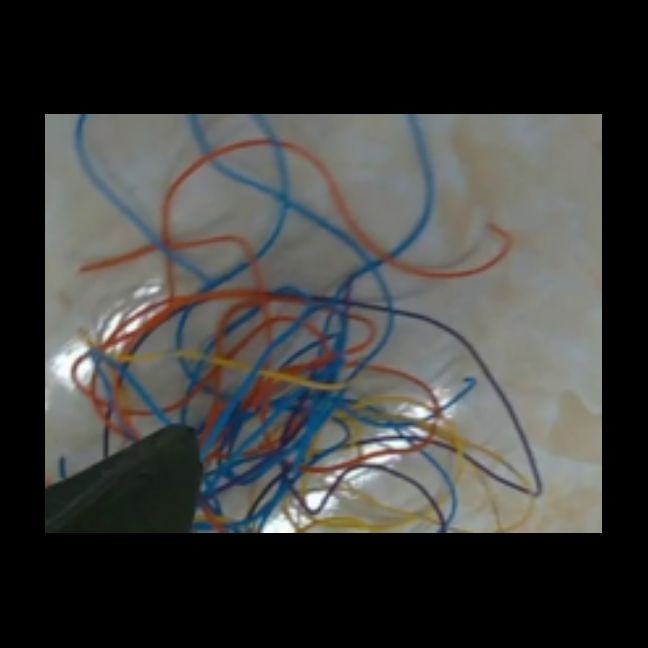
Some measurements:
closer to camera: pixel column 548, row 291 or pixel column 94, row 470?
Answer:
pixel column 94, row 470
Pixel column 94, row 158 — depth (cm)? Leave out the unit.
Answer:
25.7
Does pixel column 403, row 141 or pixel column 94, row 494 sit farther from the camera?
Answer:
pixel column 403, row 141
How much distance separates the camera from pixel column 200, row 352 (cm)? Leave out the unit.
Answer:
27.8
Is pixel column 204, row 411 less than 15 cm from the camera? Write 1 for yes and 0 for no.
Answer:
0
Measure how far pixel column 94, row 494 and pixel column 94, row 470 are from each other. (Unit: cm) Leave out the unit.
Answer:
1.3
